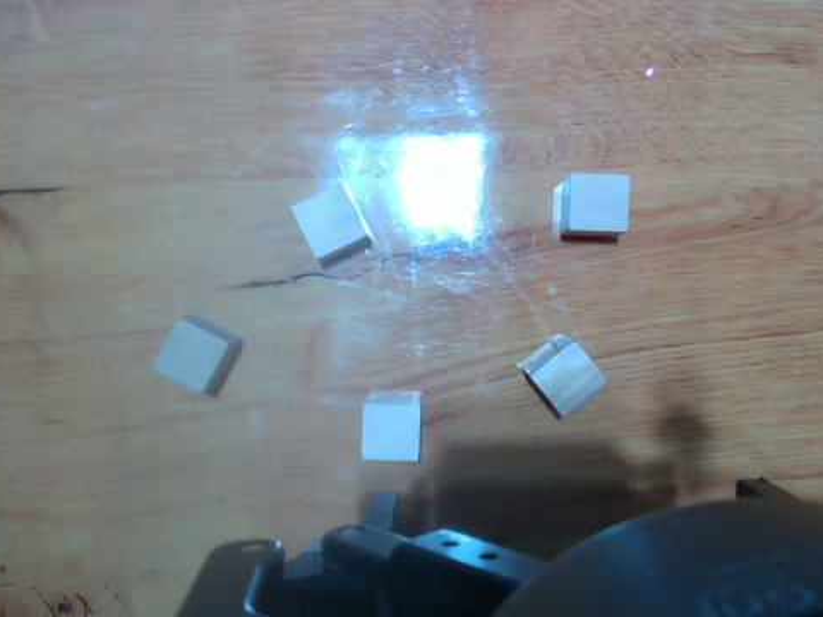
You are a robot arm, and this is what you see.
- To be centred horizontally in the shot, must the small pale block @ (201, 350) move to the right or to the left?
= right
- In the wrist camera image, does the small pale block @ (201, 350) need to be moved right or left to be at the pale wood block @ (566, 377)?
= right
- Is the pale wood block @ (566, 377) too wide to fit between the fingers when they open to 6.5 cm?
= no
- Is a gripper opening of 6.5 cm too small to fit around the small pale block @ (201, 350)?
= no
